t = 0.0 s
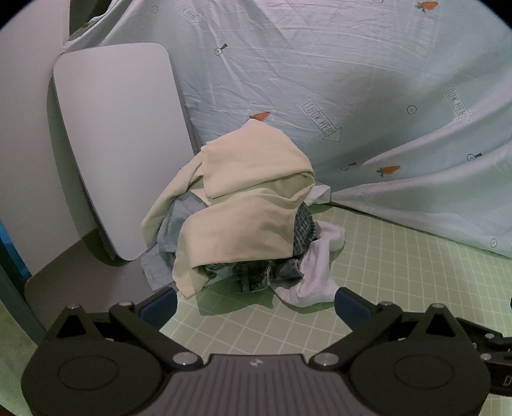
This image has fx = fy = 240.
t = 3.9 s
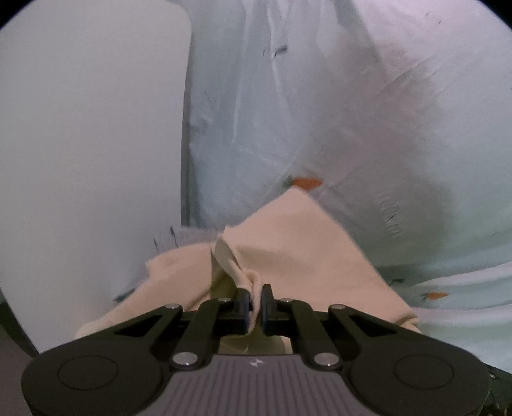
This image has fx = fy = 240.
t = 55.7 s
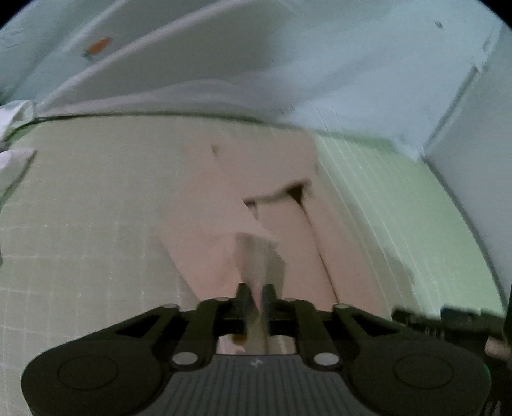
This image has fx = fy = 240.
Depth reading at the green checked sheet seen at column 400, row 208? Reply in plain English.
Around 42.3 centimetres.

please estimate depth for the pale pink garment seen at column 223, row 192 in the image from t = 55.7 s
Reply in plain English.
I'd say 32.5 centimetres.

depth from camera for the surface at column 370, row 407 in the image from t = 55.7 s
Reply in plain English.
Somewhere near 3.7 centimetres.

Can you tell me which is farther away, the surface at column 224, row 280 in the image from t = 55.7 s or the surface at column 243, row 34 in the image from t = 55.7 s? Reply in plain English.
The surface at column 243, row 34 in the image from t = 55.7 s is further.

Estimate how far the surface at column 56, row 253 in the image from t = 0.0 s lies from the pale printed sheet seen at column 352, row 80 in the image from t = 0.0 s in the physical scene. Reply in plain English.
Straight line: 85.0 centimetres.

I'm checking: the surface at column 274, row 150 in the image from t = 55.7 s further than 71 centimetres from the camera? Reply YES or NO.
NO

